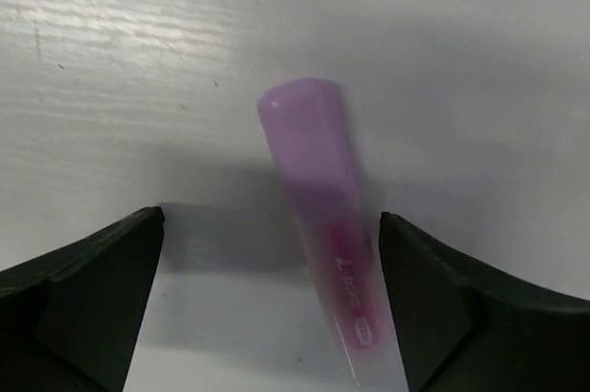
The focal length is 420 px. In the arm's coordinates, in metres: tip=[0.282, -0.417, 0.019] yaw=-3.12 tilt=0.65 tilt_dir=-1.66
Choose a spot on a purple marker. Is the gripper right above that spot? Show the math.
Purple marker: pixel (319, 203)
Going straight down, the gripper lands at: (267, 215)
Gap right in the image ≈ 0.016 m
Gap up in the image ≈ 0.010 m
Image right, in the arm's axes = (cos(yaw), sin(yaw)) = (cos(-3.12), sin(-3.12)) = (-1.000, -0.022)
Image up, in the arm's axes = (-sin(yaw), cos(yaw)) = (0.022, -1.000)
Move = gap right × image right + gap up × image up = 0.016 × (-1.000, -0.022) + 0.010 × (0.022, -1.000) = (-0.016, -0.010) m
New position = tip + move = (0.282, -0.417) + (-0.016, -0.010) = (0.266, -0.427) m
Length of the move = √((-0.016)² + (-0.010)²) = 0.019 m
Lined up (within 0.02 m)? 0.019 < 0.02, so yes
